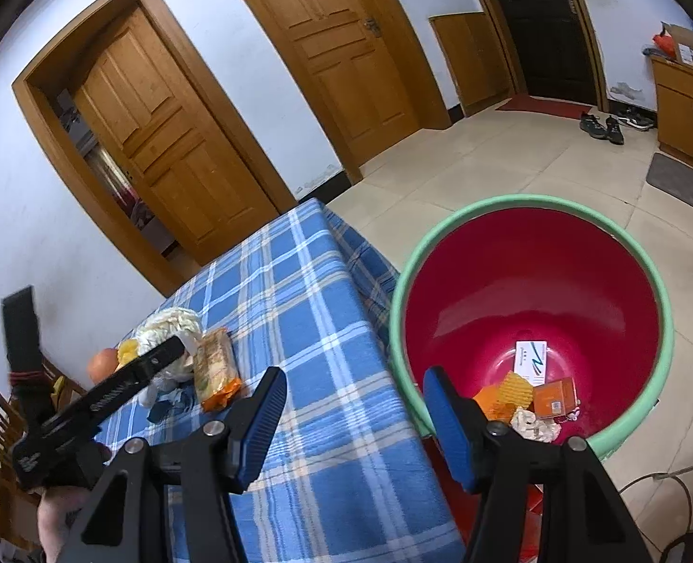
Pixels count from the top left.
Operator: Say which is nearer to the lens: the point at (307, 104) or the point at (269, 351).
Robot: point at (269, 351)
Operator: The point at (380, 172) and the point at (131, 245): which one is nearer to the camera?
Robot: point at (131, 245)
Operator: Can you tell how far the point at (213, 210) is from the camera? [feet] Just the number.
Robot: 6
